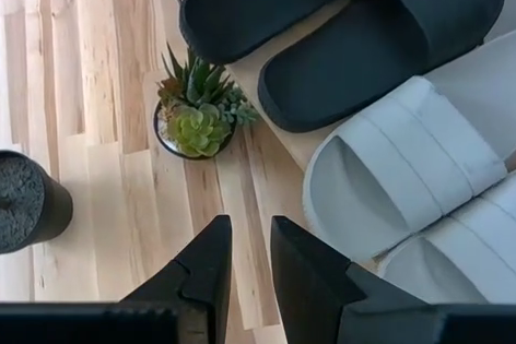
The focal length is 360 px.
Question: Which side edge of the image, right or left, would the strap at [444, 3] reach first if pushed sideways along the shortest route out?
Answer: right

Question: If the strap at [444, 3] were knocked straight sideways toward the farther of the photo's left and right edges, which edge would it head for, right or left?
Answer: left

